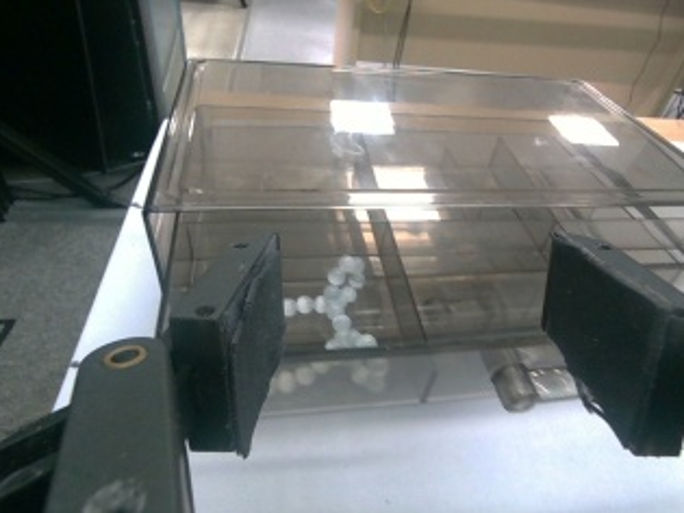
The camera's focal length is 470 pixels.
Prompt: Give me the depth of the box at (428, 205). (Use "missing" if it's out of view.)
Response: About 0.167 m

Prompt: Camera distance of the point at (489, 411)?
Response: About 0.221 m

